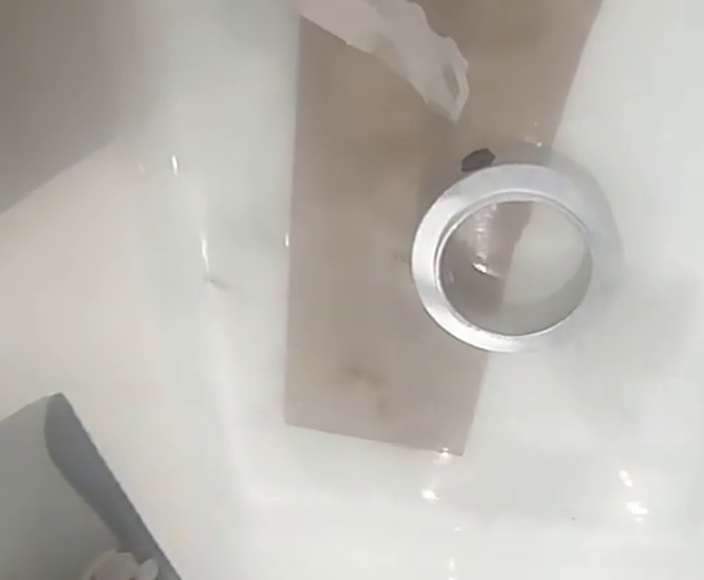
Camera-to-white plastic clip @ (369, 22) range? (Unit: m) Digits only.
0.153

Which is the far one, the spot at pixel (194, 533) or the spot at pixel (199, 118)?
spot at pixel (194, 533)

Would you say the spot at pixel (277, 423) sits under 0.4 m away from the camera?
yep

distance the white plastic clip @ (369, 22) and the spot at pixel (194, 533)
(Unit: m) Digits only.
0.204

